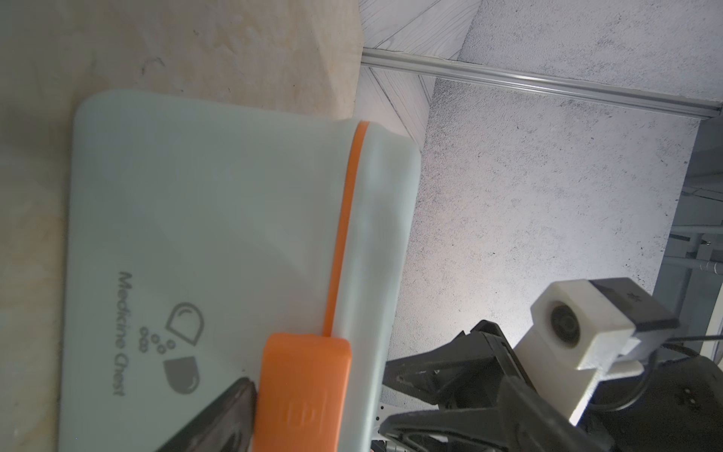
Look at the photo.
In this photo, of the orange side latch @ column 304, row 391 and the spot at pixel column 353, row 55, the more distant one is the spot at pixel column 353, row 55.
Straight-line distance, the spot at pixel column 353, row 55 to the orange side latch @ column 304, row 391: 0.65m.
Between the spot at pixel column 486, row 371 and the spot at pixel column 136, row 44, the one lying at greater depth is the spot at pixel column 486, row 371.
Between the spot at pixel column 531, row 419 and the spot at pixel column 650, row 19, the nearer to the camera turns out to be the spot at pixel column 531, row 419.
